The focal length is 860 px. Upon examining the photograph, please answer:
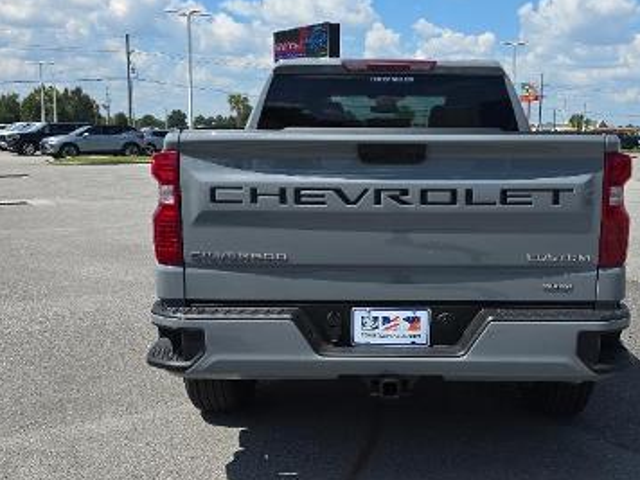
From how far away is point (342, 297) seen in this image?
388 centimetres

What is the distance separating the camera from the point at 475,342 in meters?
3.80

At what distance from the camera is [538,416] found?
494cm

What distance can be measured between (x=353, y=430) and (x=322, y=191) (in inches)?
63.7

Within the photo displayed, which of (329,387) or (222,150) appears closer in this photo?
(222,150)

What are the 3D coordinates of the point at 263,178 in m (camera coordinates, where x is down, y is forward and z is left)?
(-0.27, 3.79, 0.24)

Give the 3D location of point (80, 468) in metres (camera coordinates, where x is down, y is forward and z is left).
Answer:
(1.11, 4.29, 1.16)

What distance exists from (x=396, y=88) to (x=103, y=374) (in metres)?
2.73

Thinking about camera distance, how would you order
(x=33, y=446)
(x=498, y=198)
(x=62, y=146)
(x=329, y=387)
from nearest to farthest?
(x=498, y=198), (x=33, y=446), (x=329, y=387), (x=62, y=146)

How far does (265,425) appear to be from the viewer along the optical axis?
16.0ft

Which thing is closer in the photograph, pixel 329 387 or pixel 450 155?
pixel 450 155

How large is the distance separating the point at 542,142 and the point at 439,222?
1.83 ft

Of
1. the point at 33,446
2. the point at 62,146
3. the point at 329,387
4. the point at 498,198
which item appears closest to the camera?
the point at 498,198

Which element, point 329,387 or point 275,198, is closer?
point 275,198

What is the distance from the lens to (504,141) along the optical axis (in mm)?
3667

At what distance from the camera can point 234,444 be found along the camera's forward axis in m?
4.58

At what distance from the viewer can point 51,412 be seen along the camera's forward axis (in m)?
5.12

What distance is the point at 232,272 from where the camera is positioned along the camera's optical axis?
3.87m

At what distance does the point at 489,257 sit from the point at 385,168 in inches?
24.0

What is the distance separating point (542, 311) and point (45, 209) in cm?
1498

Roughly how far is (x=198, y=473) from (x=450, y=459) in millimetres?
1249

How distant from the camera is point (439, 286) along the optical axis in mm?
3827

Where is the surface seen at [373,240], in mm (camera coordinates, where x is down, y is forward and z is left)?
(0, 3798, -236)
